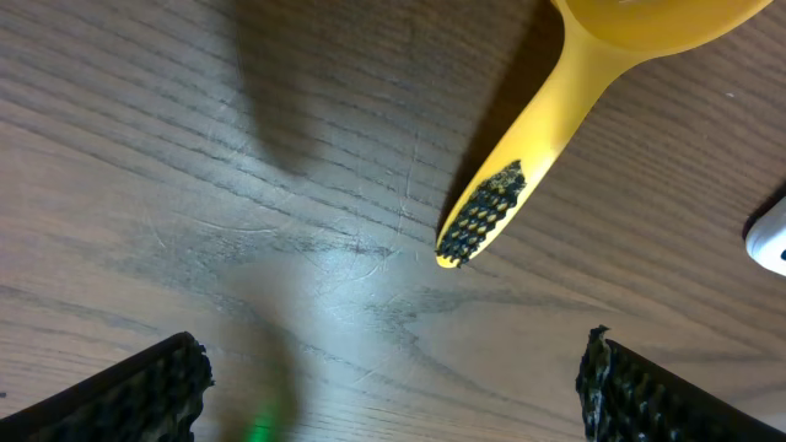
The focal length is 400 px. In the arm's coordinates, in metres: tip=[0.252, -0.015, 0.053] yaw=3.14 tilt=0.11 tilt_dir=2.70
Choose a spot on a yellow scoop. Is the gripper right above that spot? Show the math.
Yellow scoop: pixel (623, 32)
Going straight down, the gripper lands at: (376, 227)
Error right in the picture ≈ 0.062 m
Error up in the picture ≈ 0.070 m
Picture right, in the arm's axes = (cos(yaw), sin(yaw)) = (cos(3.14), sin(3.14)) = (-1.000, 0.002)
Picture up, in the arm's axes = (-sin(yaw), cos(yaw)) = (-0.002, -1.000)
Move = error right * picture right + error up * picture up = 0.062 * (-1.000, 0.002) + 0.070 * (-0.002, -1.000) = (-0.062, -0.070) m
Target = tip + move = (0.252, -0.015) + (-0.062, -0.070) = (0.190, -0.085) m
Length of the move = sqrt((-0.062)^2 + (-0.070)^2) = 0.094 m
Lined up (within 0.02 m)? 0.094 >= 0.02, so no
